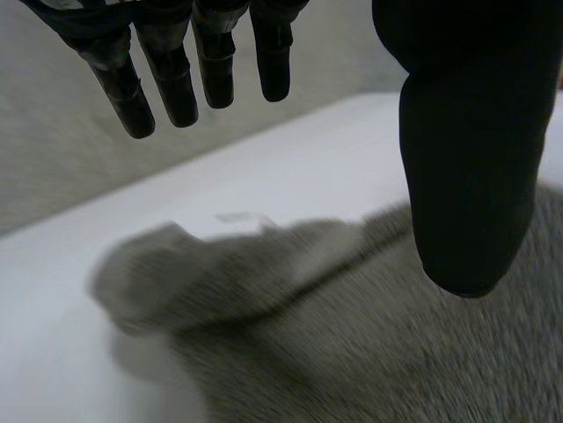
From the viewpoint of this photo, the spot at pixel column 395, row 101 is 819 mm away.
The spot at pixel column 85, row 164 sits 550 mm from the camera.
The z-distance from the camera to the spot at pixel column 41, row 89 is 491 mm.
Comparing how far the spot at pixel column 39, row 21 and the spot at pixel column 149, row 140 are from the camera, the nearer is the spot at pixel column 39, row 21.
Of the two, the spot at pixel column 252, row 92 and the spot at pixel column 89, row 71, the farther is the spot at pixel column 252, row 92.
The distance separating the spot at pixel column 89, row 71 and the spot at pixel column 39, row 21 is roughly 80 mm.
